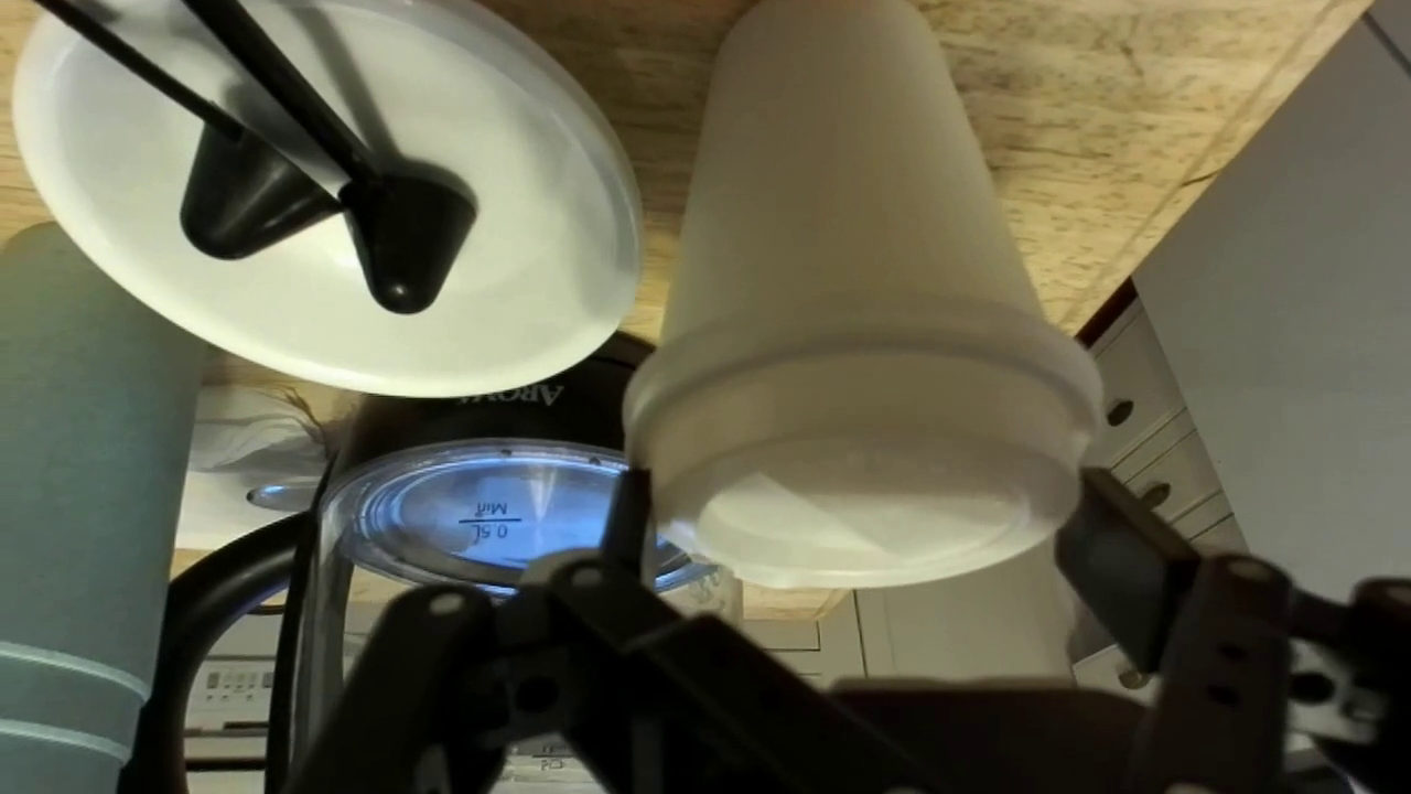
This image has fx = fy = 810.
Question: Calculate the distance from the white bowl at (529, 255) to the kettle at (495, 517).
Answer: Around 103 mm, point to point.

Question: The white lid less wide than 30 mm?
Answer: nope

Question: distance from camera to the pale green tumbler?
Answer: 215 mm, roughly.

